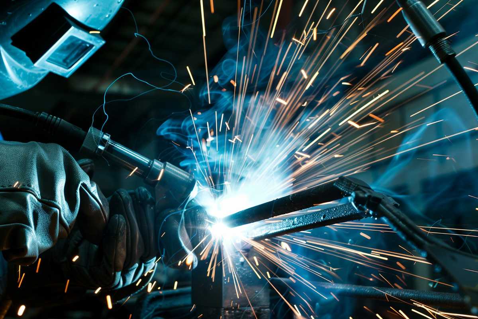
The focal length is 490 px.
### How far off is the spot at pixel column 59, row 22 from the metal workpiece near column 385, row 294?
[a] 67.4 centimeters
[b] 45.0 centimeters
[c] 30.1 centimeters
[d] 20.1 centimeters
[a]

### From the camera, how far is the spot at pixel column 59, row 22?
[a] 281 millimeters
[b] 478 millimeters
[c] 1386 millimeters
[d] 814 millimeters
[d]

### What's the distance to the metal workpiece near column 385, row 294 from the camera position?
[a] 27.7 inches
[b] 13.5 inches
[a]

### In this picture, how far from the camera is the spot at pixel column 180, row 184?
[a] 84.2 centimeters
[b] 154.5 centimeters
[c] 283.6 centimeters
[a]

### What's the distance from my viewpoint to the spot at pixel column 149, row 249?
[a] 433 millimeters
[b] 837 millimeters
[b]

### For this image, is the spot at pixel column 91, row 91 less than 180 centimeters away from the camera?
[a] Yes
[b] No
[a]

